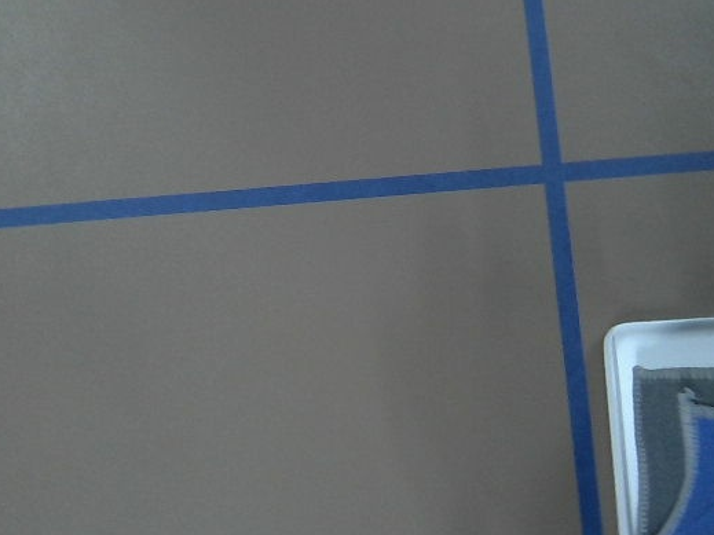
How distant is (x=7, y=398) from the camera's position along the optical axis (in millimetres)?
317

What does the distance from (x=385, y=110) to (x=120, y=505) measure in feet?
0.783

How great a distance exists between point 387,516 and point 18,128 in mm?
274

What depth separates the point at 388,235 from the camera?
0.327 metres

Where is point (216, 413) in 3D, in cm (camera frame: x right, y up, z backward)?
(-6.9, -7.2, -31.5)

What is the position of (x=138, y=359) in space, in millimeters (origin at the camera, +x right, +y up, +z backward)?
(-109, -46, -319)

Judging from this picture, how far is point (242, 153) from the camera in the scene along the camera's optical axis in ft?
1.095

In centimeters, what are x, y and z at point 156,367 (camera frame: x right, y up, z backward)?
(-10.0, -5.0, -31.8)

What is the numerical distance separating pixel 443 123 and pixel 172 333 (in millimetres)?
176

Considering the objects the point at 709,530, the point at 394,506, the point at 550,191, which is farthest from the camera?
the point at 550,191

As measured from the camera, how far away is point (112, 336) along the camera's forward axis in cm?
32.1

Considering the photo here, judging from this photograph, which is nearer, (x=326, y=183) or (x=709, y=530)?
(x=709, y=530)

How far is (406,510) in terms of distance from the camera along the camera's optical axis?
0.307 meters

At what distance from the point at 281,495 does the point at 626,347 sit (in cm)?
18.6

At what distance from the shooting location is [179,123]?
336 mm

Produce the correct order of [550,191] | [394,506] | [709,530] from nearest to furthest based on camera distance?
[709,530] → [394,506] → [550,191]

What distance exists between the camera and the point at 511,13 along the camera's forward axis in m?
0.343

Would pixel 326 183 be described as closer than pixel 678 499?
No

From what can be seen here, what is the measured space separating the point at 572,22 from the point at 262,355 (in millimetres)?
239

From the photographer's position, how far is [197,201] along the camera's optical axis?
33.0 cm

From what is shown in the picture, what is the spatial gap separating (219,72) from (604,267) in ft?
0.733

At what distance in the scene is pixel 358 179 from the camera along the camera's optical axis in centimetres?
33.1

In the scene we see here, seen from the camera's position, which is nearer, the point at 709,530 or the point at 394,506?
the point at 709,530
